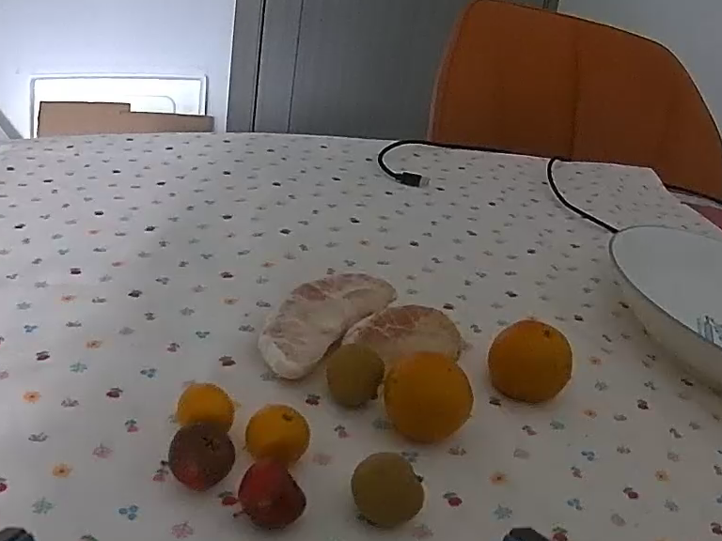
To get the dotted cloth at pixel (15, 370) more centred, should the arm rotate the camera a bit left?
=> Yes
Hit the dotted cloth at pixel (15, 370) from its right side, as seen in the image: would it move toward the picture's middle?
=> No
